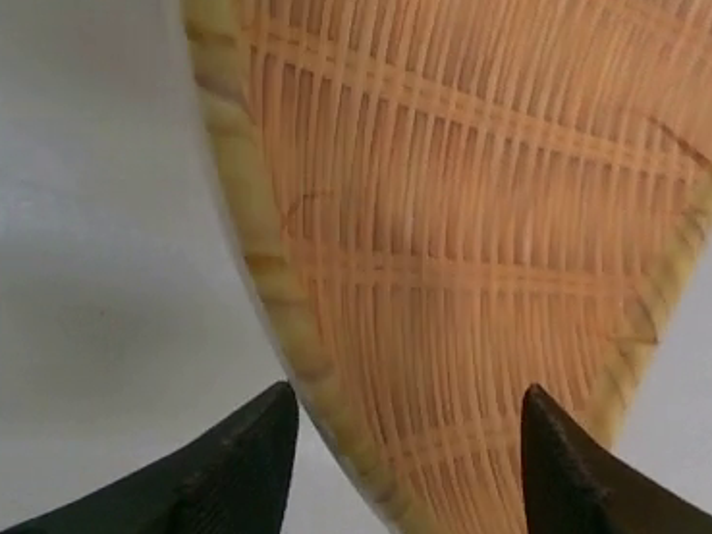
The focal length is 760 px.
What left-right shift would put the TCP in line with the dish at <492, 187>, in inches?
Looks like 0.8 inches to the right.

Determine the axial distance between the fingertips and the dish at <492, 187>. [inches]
Roughly 2.5 inches ahead of the tips.

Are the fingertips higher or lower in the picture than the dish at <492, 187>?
The fingertips are lower in the picture.

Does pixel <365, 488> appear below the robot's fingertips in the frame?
Yes.

